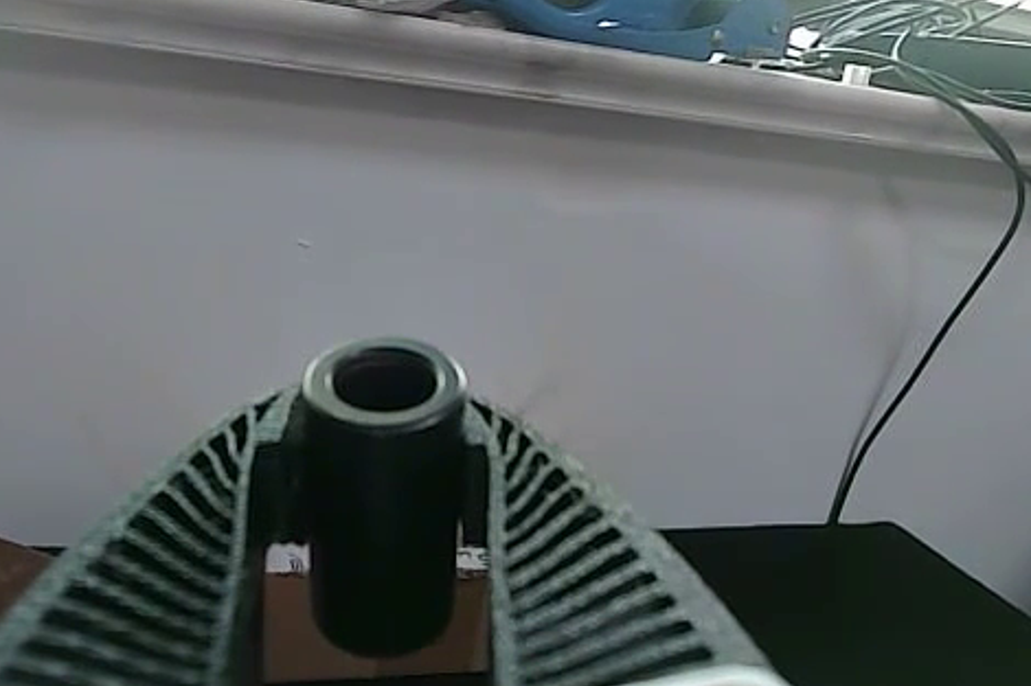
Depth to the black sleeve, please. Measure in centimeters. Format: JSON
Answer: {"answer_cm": 12.5}
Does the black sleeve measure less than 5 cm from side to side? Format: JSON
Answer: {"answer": true}
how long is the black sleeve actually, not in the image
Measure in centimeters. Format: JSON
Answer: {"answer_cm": 4.2}
